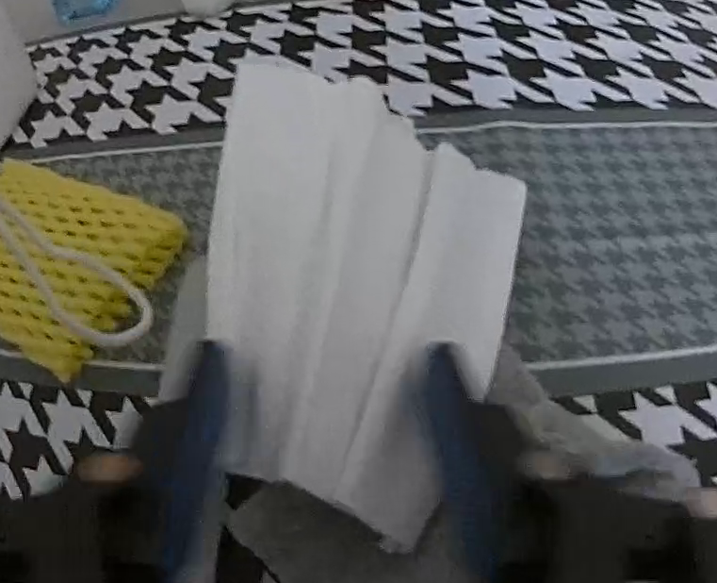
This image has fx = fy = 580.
(1) whats closer to the camera the point at (366, 337) or the point at (150, 341)
Solution: The point at (366, 337) is in front.
(2) How far back from the lens is the point at (17, 365)? A rough figure will do.
Solution: It's roughly 7 in from the lens.
(3) How far does the point at (440, 315) lie from the point of view of this shot? A rough figure will do.
Solution: 5 in from the camera.
